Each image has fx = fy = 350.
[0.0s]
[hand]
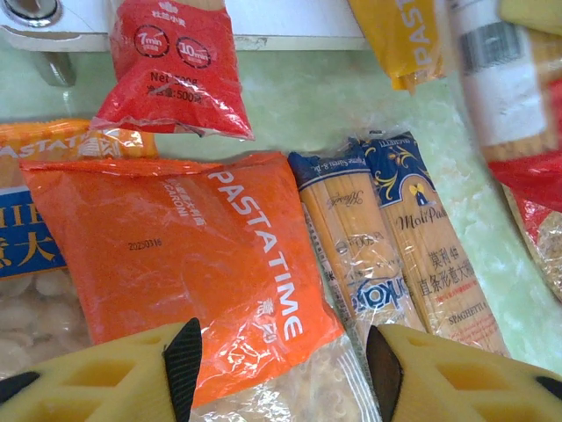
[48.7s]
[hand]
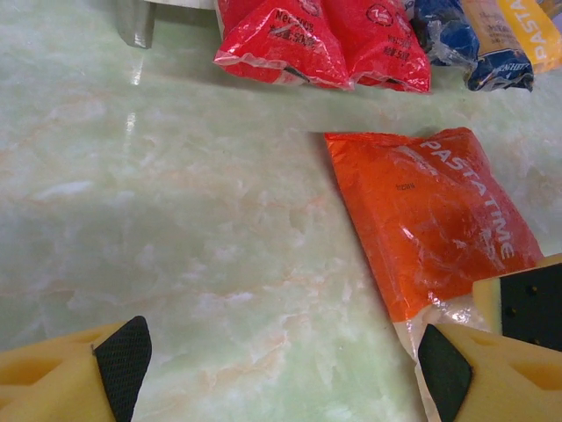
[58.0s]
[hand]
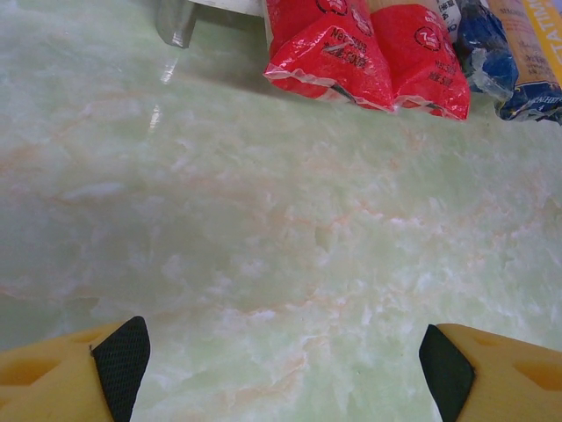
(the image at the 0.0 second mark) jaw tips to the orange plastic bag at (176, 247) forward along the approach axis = 0.079m
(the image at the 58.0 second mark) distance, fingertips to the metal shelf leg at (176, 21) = 0.227m
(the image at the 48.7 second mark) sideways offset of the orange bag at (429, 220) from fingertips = Right by 0.108m
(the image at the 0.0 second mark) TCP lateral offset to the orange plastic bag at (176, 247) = Left by 0.057m
